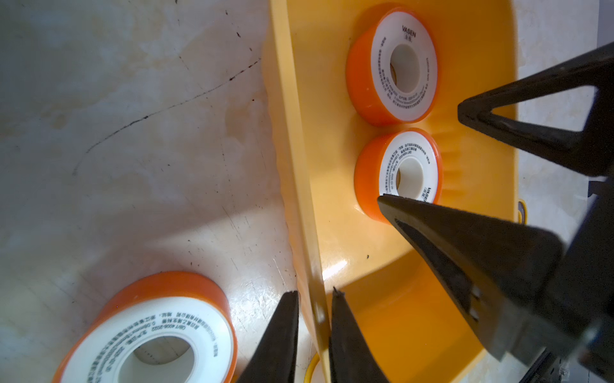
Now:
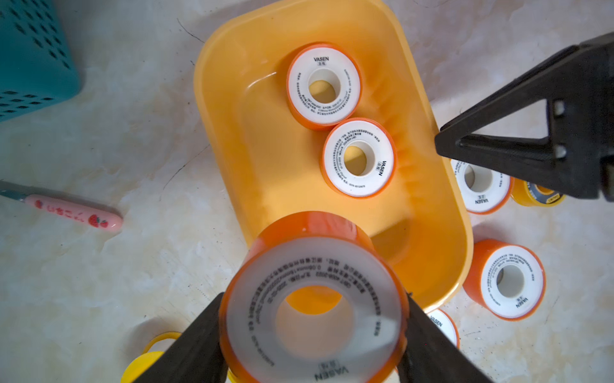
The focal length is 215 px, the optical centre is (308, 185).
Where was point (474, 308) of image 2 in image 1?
hidden
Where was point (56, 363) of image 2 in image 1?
out of view
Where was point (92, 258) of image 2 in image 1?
out of view
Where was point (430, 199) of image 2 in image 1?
hidden
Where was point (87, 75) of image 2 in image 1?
out of view
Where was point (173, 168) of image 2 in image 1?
[119, 114]
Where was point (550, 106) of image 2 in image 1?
moved
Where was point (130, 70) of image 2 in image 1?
out of view
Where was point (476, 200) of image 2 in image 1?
hidden
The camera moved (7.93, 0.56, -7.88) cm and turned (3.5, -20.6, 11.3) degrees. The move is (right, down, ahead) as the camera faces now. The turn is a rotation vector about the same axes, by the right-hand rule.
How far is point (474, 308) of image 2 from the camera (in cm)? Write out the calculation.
In image 1: hidden, so can't triangulate
Depth by eye ≈ 23.2 cm
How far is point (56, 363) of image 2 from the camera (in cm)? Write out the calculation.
In image 1: out of view, so can't triangulate
Depth by eye ≈ 19.9 cm
